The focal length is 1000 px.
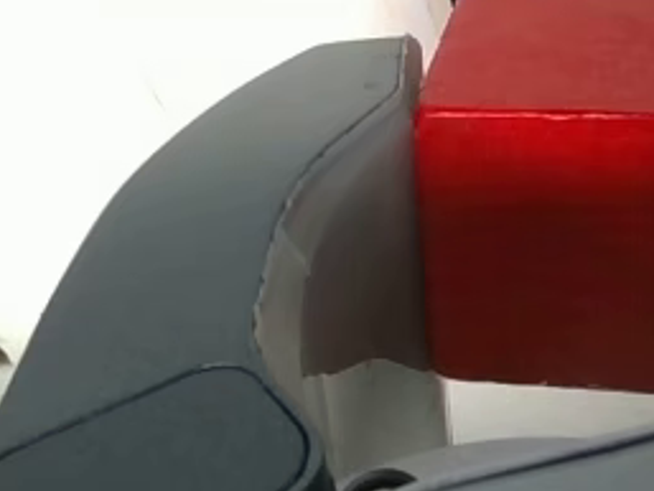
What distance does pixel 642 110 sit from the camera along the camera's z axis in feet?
0.335

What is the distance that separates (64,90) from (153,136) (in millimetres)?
25

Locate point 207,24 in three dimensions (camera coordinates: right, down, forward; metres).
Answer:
(-0.028, -0.053, 0.235)

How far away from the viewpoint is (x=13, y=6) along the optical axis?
0.241m

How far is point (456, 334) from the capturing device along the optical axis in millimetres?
122

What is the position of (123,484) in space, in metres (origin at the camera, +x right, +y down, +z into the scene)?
(-0.014, 0.016, 0.072)

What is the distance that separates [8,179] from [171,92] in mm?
56

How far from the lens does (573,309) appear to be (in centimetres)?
11.5

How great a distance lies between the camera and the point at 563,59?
11.4cm

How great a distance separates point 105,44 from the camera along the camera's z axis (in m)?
0.243

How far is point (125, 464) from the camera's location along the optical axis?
7.3 cm

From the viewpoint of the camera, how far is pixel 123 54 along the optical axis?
24.4 cm

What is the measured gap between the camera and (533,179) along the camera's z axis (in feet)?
0.353

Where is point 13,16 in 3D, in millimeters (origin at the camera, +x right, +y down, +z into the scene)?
(-75, -56, 243)

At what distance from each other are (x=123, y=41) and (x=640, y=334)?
0.164 m
